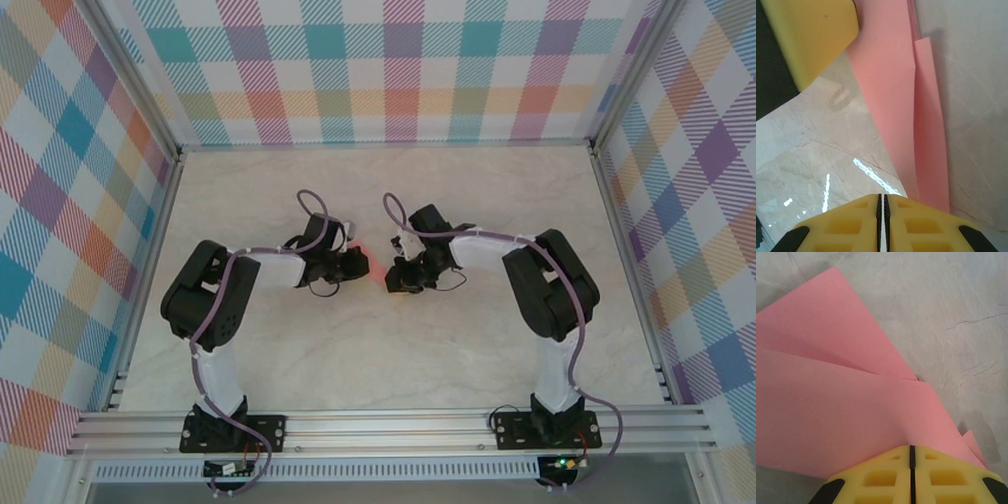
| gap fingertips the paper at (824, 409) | 4cm |
